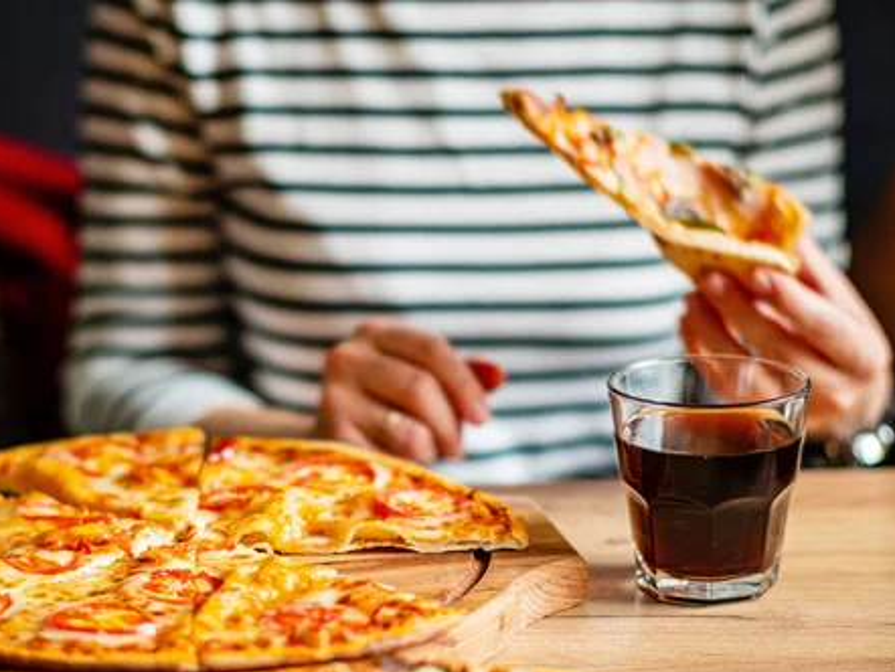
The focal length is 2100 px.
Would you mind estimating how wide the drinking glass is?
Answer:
~7.1 cm.
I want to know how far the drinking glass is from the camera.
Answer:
~82.0 cm.
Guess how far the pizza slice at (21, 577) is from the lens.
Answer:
~83.0 cm.
